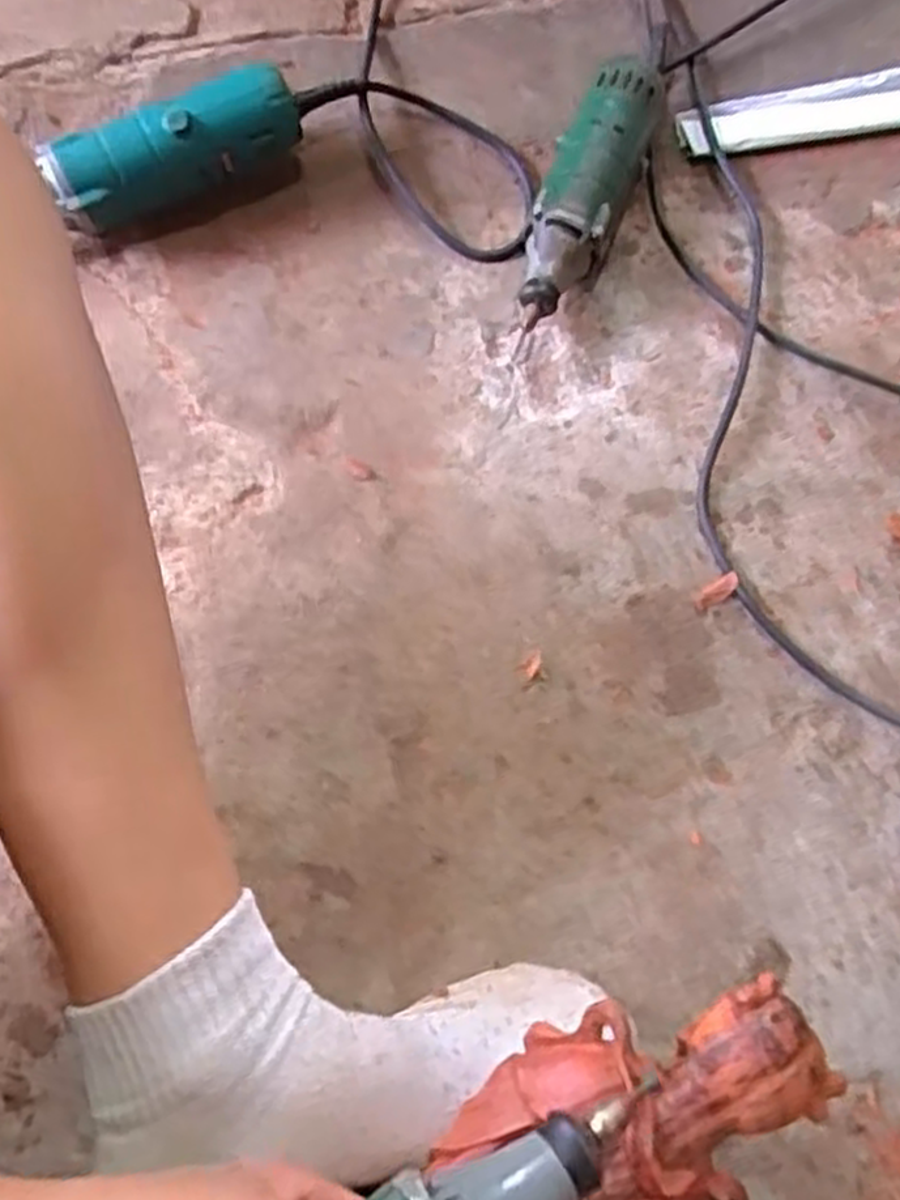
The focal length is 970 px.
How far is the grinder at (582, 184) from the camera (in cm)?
61.5
